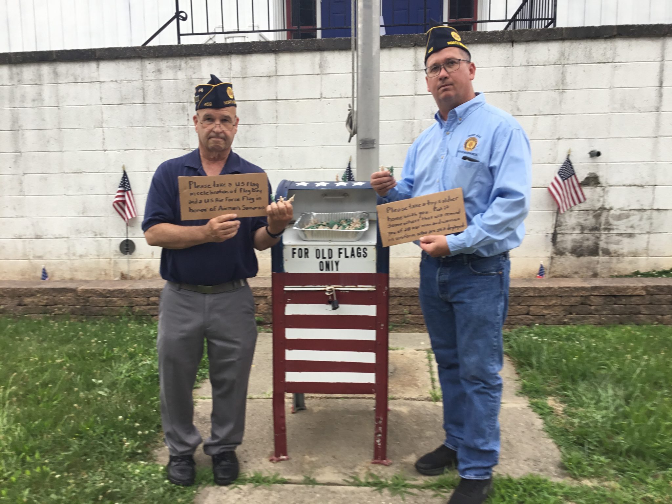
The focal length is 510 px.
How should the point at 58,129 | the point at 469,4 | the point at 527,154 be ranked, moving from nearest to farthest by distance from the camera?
the point at 527,154 → the point at 58,129 → the point at 469,4

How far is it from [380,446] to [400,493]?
11.3 inches

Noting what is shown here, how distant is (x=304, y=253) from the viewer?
109 inches

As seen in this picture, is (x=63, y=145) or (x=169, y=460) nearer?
(x=169, y=460)

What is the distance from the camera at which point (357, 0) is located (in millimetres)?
3525

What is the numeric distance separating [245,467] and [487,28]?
253 inches

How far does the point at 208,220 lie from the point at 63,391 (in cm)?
189

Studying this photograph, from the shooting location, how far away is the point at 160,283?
5367 mm

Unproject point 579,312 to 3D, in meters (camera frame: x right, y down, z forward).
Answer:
(2.38, 0.60, 4.96)

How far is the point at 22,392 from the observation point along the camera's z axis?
3518 mm

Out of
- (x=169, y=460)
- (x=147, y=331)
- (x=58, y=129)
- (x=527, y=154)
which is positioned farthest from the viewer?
(x=58, y=129)

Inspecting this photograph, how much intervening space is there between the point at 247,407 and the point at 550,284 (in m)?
3.20

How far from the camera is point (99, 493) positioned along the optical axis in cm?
252

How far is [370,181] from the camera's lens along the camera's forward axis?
2750mm

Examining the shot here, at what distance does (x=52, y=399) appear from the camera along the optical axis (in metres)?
3.42

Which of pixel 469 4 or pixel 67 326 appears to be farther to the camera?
pixel 469 4

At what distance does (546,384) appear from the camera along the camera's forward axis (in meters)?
3.69

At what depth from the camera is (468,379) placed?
2.43m

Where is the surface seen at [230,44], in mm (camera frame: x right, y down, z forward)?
(-1113, -2197, 5367)

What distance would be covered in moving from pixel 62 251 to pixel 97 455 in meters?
3.69

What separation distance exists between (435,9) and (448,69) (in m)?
5.75

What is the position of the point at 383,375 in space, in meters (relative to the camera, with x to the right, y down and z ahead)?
(0.26, 0.69, 2.81)

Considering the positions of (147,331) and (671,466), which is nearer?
(671,466)
